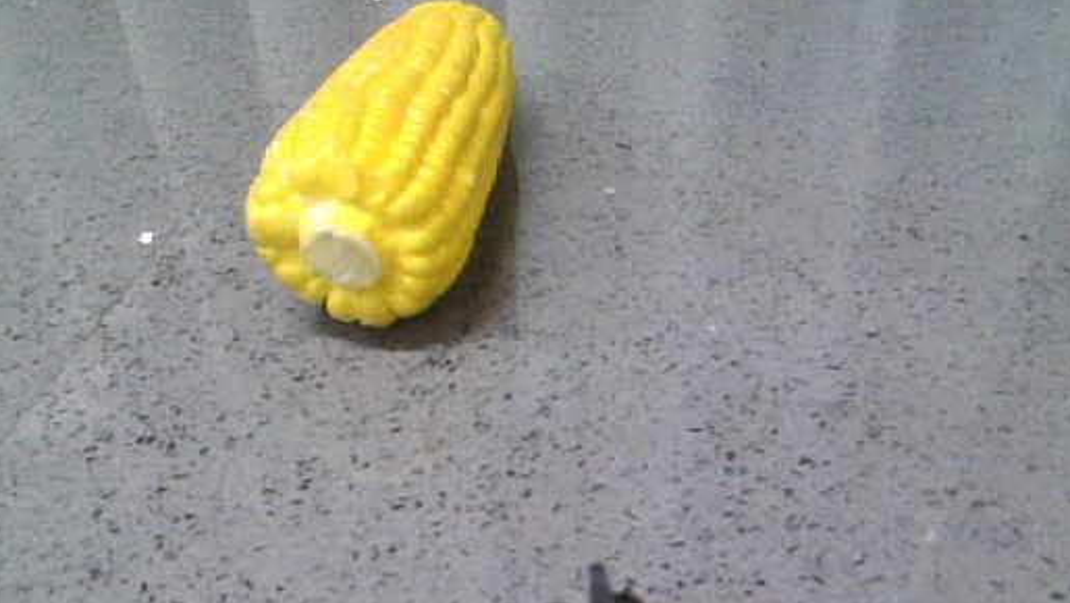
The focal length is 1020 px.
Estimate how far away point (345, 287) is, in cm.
22.6
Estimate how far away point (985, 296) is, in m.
0.26
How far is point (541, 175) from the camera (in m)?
0.32
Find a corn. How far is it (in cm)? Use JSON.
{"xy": [370, 186], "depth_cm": 22.0}
